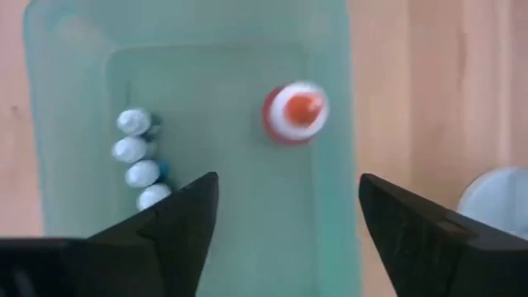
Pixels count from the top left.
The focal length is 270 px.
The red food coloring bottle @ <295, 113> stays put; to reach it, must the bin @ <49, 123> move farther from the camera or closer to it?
closer
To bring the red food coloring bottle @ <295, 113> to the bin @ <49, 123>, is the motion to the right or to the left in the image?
left
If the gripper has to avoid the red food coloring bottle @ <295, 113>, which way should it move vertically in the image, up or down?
down
